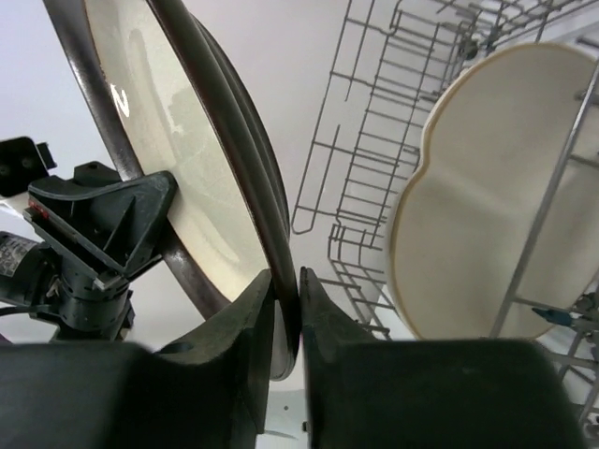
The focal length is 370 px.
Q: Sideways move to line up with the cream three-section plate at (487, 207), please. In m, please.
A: right: 0.116
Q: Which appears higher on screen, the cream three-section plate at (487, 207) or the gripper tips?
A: the cream three-section plate at (487, 207)
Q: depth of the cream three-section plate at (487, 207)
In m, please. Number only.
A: 0.219
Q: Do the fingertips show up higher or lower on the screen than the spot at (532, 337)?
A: higher
